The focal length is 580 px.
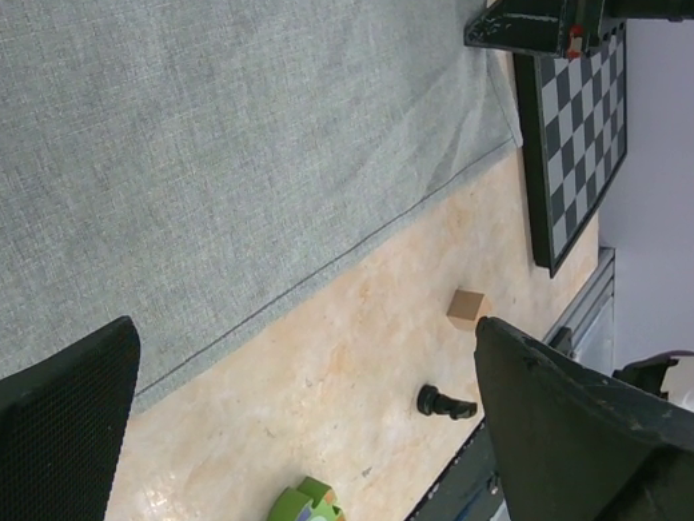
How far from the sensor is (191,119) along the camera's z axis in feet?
0.831

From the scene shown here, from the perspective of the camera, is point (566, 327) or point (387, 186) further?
point (566, 327)

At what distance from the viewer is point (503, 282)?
564mm

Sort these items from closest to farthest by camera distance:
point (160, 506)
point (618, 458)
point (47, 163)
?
point (618, 458)
point (47, 163)
point (160, 506)

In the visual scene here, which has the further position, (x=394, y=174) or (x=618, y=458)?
(x=394, y=174)

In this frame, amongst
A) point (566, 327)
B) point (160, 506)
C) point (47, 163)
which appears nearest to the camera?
point (47, 163)

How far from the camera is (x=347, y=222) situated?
13.99 inches

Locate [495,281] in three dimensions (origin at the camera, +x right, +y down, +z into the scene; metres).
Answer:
(0.137, 0.019, 0.548)

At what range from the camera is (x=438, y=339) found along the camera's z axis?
47.3 cm

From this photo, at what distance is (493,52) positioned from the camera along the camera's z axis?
0.485 m

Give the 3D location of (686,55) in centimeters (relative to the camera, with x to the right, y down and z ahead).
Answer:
(41.4, -25.1, 72.8)

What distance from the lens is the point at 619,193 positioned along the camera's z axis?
843mm

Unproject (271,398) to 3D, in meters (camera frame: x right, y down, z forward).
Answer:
(-0.042, 0.077, 0.319)

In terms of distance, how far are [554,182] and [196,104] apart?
424 mm

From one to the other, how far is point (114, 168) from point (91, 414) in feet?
0.457

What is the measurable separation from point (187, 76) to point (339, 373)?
0.204 metres

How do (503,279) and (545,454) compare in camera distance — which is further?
(503,279)

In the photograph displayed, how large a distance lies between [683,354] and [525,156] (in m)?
0.242

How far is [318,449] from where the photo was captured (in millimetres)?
361

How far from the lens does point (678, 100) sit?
753 millimetres

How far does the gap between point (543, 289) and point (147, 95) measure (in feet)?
1.748

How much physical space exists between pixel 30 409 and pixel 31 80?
0.153 metres

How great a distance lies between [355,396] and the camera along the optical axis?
0.387 metres
